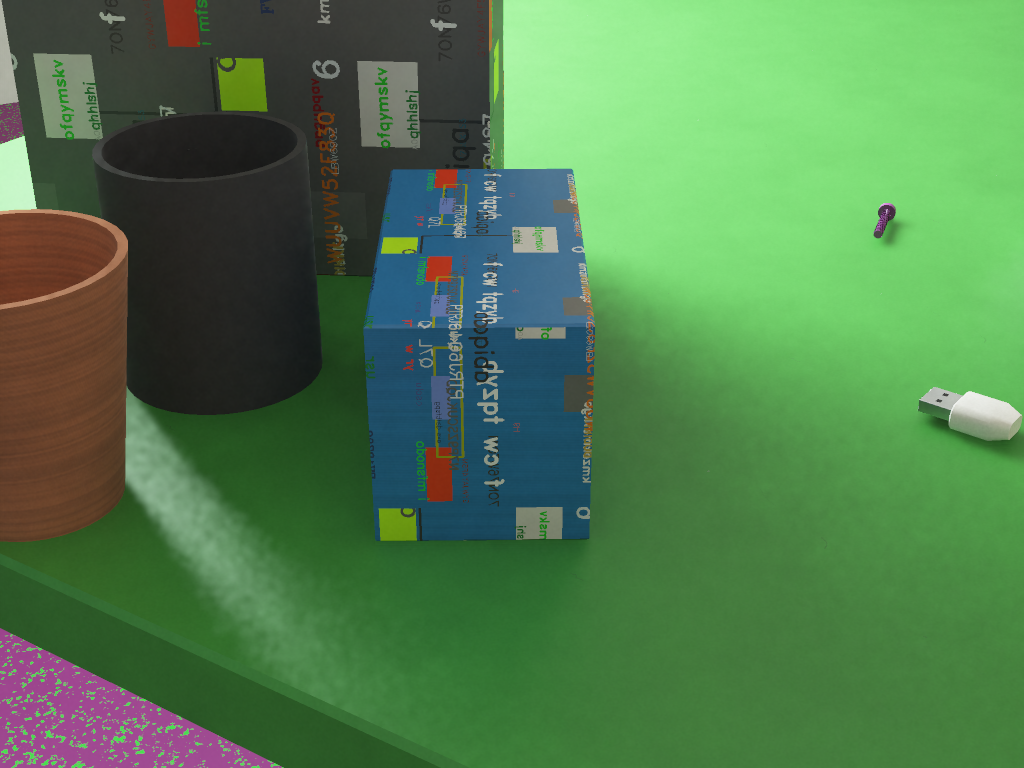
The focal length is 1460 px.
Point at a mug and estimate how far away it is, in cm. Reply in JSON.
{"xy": [214, 259], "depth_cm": 47.2}
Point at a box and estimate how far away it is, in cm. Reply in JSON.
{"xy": [480, 358], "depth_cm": 40.2}
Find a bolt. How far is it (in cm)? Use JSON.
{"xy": [884, 216], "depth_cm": 63.9}
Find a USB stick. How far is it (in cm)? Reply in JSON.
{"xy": [972, 414], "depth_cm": 48.0}
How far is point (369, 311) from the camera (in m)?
0.41
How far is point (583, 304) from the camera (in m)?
0.41
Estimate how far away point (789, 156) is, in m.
0.72
